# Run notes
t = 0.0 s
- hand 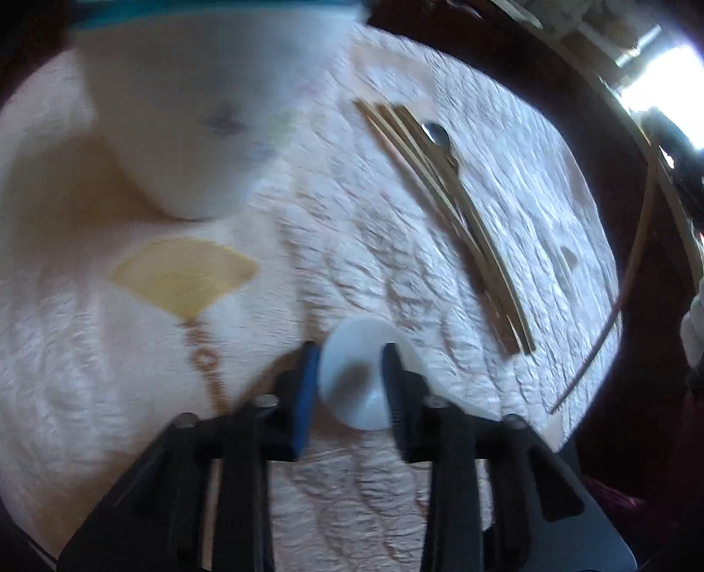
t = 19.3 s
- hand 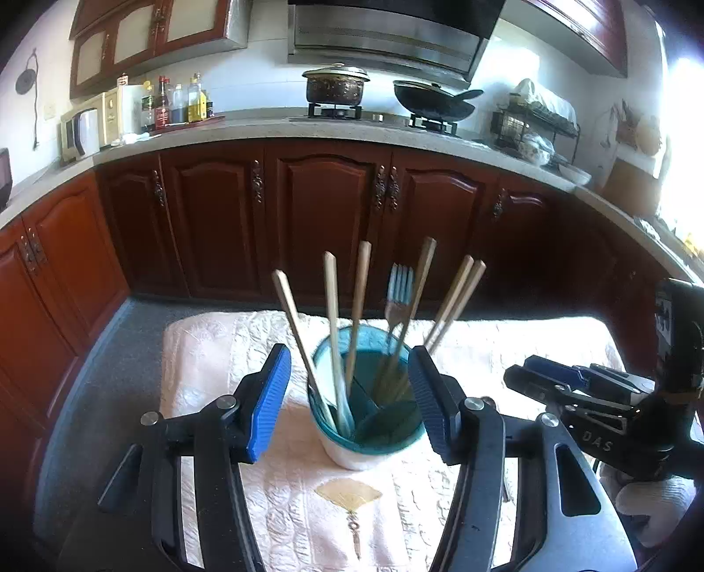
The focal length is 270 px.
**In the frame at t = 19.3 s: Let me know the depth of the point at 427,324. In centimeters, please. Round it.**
40 cm

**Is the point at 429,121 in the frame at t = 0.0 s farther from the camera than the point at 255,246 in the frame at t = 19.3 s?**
No

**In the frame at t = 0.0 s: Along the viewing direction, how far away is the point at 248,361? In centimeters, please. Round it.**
11 cm

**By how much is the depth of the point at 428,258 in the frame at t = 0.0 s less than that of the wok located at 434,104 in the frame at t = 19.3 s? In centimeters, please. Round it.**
62 cm

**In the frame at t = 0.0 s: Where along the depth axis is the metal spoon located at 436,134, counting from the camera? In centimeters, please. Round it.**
21 cm

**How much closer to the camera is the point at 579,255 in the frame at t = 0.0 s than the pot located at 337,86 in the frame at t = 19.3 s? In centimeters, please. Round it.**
47 cm

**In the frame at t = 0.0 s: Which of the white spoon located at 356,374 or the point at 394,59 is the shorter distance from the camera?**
The white spoon located at 356,374

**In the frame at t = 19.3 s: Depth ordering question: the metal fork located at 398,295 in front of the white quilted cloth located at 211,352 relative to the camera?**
Yes

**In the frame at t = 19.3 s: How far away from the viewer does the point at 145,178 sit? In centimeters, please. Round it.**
73 cm

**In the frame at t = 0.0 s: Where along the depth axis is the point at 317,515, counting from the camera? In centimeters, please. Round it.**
10 cm

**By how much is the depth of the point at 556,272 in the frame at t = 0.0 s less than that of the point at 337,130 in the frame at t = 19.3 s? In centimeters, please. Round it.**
47 cm

